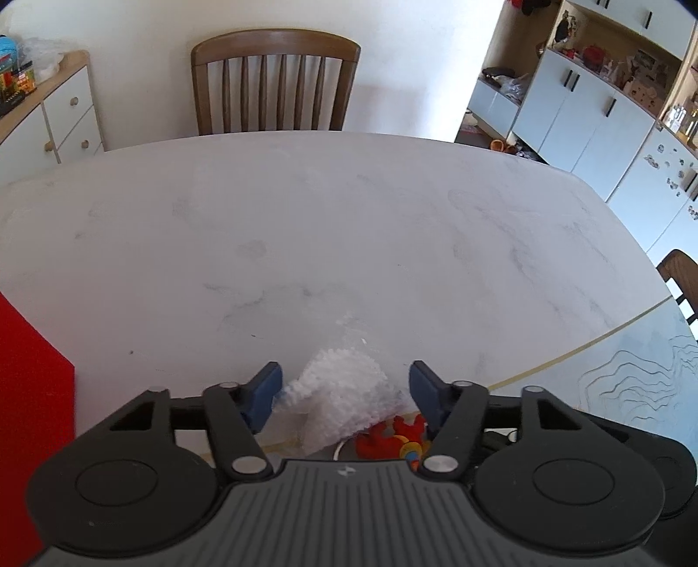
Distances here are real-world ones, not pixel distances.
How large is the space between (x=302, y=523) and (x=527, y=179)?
1.463ft

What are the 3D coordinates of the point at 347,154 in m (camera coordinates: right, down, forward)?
(0.001, -0.136, 0.307)

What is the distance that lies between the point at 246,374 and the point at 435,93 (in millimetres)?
1166

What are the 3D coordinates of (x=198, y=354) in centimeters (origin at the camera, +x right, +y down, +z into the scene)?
(-8.2, 3.5, 16.6)

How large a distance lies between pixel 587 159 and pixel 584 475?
228.1 cm

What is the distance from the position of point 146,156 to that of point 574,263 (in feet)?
1.48

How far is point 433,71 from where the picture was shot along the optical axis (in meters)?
0.90

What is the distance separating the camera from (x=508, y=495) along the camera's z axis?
0.146ft

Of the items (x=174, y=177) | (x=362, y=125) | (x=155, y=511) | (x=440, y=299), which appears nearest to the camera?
(x=155, y=511)

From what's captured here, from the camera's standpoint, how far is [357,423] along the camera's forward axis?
137 millimetres

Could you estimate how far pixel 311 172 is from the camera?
279 millimetres

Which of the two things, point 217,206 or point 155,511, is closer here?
point 155,511

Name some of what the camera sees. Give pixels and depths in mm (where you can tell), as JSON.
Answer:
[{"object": "red box", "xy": [31, 414]}, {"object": "wooden chair", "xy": [281, 87], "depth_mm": 776}, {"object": "pale blue mat", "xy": [632, 379]}, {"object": "toy", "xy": [390, 438], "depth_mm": 142}, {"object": "crumpled clear bubble-wrap bag", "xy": [343, 399]}]

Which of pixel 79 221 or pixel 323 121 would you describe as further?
pixel 323 121

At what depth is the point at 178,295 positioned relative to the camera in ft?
0.61

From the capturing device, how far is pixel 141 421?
7.4 cm

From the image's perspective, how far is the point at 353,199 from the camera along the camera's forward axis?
0.27m

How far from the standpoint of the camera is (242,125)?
0.83 meters
